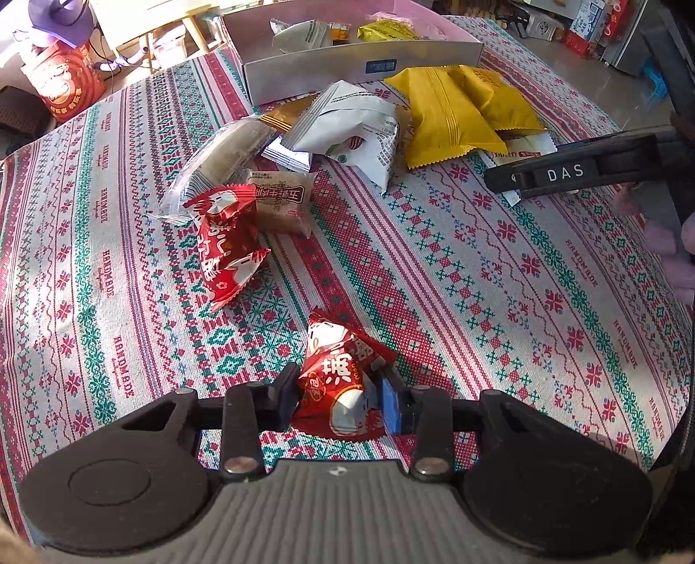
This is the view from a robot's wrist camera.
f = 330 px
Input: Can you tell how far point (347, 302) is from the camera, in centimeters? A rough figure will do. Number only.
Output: 18
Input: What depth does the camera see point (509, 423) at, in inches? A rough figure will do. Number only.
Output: 3
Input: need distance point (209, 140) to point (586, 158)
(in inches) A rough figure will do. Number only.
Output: 10
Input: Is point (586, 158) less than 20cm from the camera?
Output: Yes
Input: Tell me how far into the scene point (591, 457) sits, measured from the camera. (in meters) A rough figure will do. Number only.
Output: 0.05
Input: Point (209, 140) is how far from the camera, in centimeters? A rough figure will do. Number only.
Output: 21
